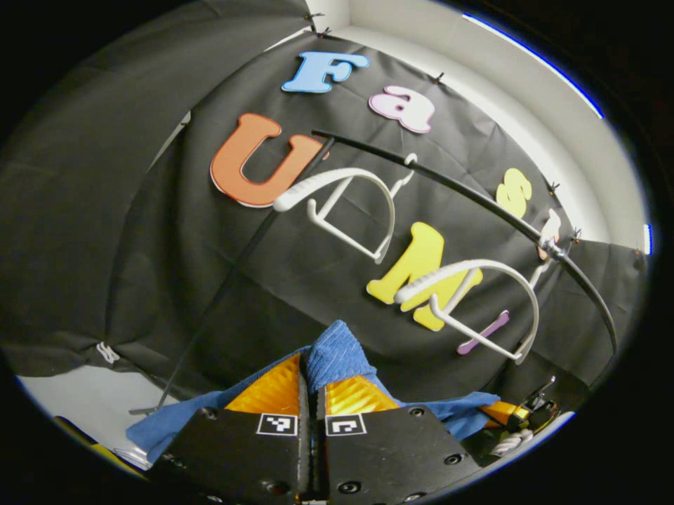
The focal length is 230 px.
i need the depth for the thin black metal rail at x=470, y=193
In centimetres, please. 25.6 cm
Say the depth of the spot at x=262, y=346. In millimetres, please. 631 mm
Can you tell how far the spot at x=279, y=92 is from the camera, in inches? 20.3 in
